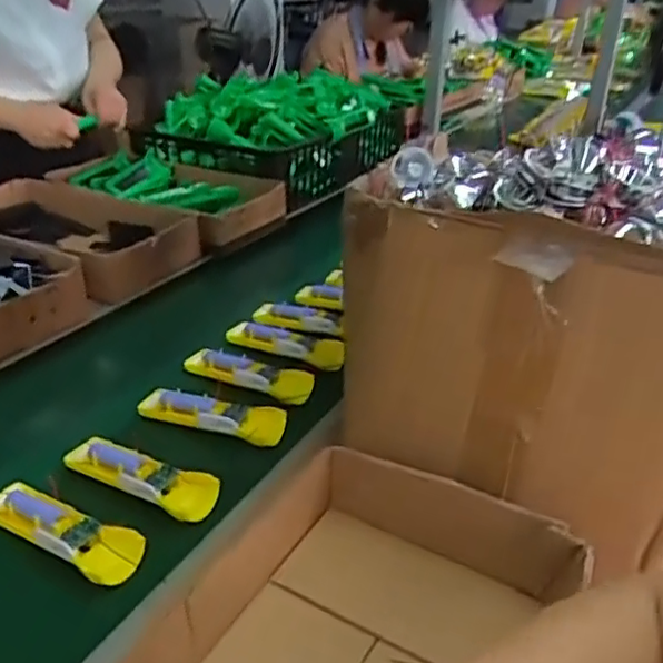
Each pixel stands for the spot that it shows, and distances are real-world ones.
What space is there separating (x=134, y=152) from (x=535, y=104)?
0.851 m

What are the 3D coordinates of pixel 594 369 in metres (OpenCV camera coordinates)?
(0.189, 0.028, 0.497)

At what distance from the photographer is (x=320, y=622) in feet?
1.750

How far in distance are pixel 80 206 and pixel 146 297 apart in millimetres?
244

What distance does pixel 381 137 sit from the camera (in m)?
1.338

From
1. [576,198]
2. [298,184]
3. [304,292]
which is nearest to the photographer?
[576,198]

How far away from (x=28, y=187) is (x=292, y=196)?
1.451 feet

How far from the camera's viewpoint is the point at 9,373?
863mm

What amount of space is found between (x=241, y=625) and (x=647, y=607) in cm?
30.2

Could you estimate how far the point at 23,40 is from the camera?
1.114m

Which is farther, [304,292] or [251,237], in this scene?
[251,237]

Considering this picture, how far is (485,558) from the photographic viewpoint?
558 millimetres

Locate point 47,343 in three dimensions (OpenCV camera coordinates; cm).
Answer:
(-37.2, 1.5, 90.7)

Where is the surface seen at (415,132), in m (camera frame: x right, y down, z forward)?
(0.181, -0.427, 1.489)

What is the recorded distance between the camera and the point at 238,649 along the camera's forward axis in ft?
1.742

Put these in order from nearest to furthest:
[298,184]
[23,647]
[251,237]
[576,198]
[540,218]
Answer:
1. [540,218]
2. [576,198]
3. [23,647]
4. [251,237]
5. [298,184]

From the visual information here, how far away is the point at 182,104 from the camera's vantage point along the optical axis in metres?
1.304

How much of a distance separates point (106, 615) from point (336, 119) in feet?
2.928

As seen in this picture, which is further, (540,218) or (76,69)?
(76,69)

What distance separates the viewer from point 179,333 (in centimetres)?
103.6

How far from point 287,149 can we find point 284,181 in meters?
0.056

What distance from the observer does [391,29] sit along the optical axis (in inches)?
65.90

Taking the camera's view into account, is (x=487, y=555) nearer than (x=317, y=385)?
Yes
